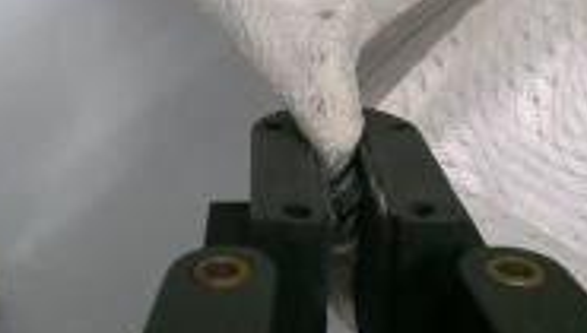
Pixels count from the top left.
Say the depth of pixel [395, 312].
Answer: 81 mm
How much is the distance from pixel [395, 312] to pixel [96, 204]?
Answer: 82 mm
Depth of pixel [274, 7] from the viewer?
Answer: 105 mm
i need the depth for pixel [65, 131]
Answer: 146 mm
Camera distance of pixel [512, 156]?
Answer: 172 mm
Who is nearer to the camera, pixel [521, 36] or pixel [347, 118]?
Answer: pixel [347, 118]
Give me the depth of pixel [96, 204].
Answer: 143 mm
How far apart, point to point, are pixel [274, 7] and pixel [512, 156]?
Answer: 91 mm
